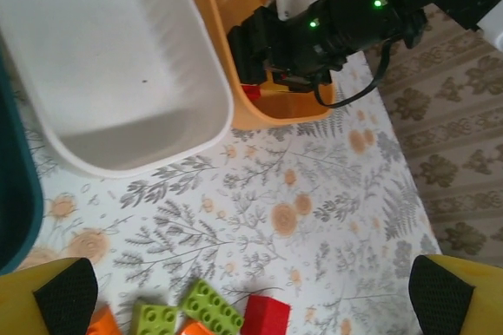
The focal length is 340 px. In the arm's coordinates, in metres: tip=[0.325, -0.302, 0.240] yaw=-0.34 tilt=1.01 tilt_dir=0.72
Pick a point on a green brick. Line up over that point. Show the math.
Green brick: pixel (203, 305)
Going straight down, the gripper lands at: (75, 281)
Error right in the picture ~ 0.109 m
Error up in the picture ~ -0.021 m
Picture right, in the arm's axes = (cos(yaw), sin(yaw)) = (cos(-0.34), sin(-0.34)) = (0.943, -0.333)
Picture up, in the arm's axes = (-sin(yaw), cos(yaw)) = (0.333, 0.943)
Move = error right * picture right + error up * picture up = 0.109 * (0.943, -0.333) + (-0.021) * (0.333, 0.943) = (0.096, -0.056) m
Target = tip + move = (0.325, -0.302) + (0.096, -0.056) = (0.421, -0.358) m
Length of the move = sqrt(0.096**2 + (-0.056)**2) = 0.111 m
Already lined up (within 0.02 m)? 0.111 >= 0.02, so no
